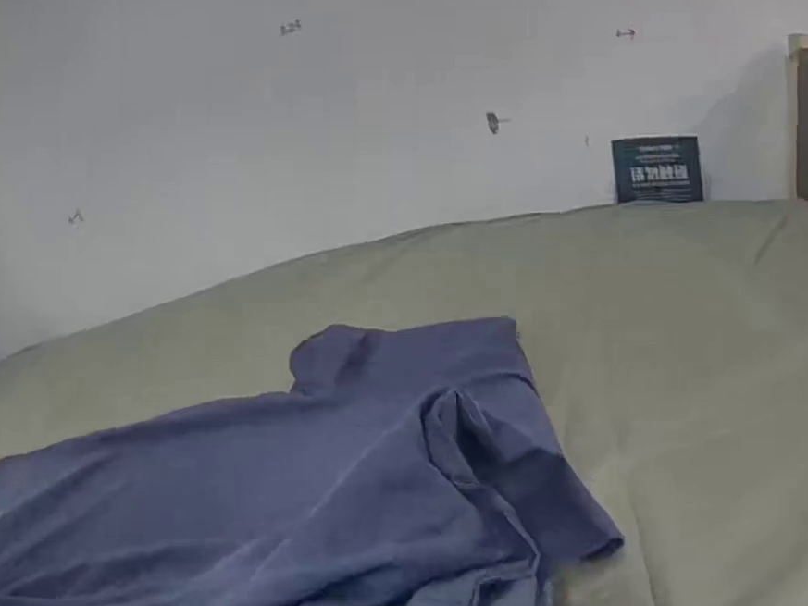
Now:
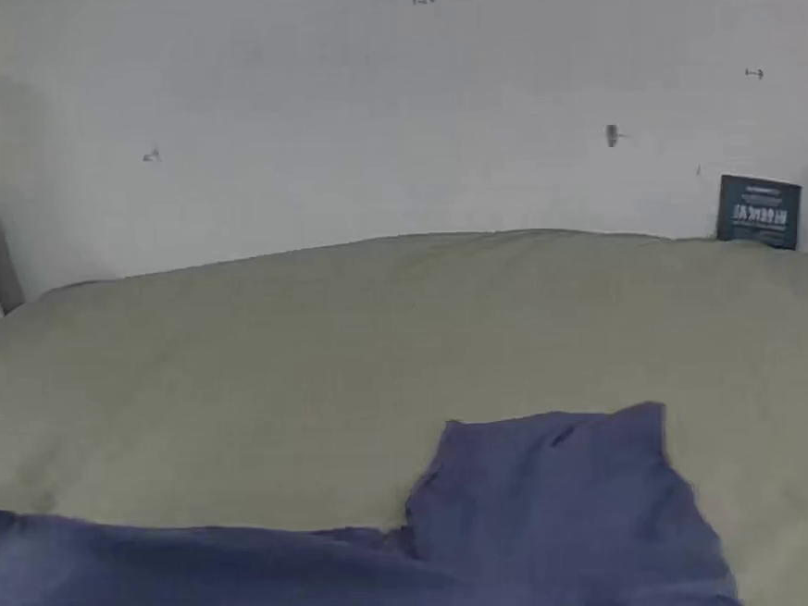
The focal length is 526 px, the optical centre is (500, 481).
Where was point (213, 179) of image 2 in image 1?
[132, 232]
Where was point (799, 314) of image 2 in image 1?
[678, 252]
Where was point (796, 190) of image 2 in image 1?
[691, 141]
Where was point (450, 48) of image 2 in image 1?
[325, 69]
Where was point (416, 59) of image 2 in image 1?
[296, 85]
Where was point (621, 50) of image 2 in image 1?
[488, 37]
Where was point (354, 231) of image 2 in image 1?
[265, 259]
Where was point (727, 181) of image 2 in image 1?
[618, 146]
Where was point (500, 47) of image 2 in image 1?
[371, 58]
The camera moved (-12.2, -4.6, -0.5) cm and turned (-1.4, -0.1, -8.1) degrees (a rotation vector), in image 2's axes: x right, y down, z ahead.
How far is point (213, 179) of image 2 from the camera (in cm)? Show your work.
Match in image 1: (132, 232)
Lens distortion: too large to triangulate
Depth by eye ≈ 89.5 cm
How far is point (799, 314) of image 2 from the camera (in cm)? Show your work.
Match in image 1: (678, 252)
Lens distortion: too large to triangulate
Depth by eye ≈ 57.2 cm
